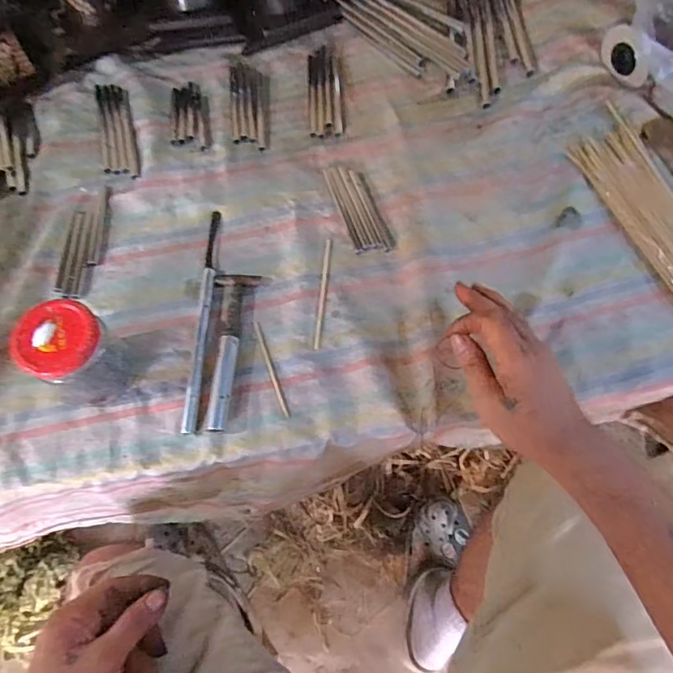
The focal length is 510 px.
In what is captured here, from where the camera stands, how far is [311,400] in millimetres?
472

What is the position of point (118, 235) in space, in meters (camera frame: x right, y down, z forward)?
(-0.233, -0.108, 0.544)

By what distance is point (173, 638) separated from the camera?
418 millimetres

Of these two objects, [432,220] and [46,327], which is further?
[432,220]

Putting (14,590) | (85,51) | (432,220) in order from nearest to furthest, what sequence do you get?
(432,220), (85,51), (14,590)

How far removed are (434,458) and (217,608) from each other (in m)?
0.566

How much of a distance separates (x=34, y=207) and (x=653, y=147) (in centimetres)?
67.9

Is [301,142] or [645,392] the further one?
[301,142]

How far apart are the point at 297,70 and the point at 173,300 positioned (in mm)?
331

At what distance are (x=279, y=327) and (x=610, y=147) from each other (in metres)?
0.414

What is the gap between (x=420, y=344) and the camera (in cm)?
48.6

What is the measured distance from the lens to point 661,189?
53.3 cm

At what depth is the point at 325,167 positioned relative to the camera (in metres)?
0.565

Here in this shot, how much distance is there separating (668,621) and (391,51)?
25.02 inches

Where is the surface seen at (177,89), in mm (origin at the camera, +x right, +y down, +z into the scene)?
(-192, -299, 615)

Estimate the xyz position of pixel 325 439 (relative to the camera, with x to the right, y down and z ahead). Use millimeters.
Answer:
(-10, 92, 454)

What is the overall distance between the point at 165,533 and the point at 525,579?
642mm

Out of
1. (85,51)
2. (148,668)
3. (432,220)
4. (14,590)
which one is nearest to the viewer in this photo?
(148,668)

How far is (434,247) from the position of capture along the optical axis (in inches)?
20.56

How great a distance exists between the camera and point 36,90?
616 millimetres

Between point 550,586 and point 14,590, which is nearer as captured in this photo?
point 550,586

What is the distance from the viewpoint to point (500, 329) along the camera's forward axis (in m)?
0.397

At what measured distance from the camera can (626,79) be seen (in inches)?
23.49
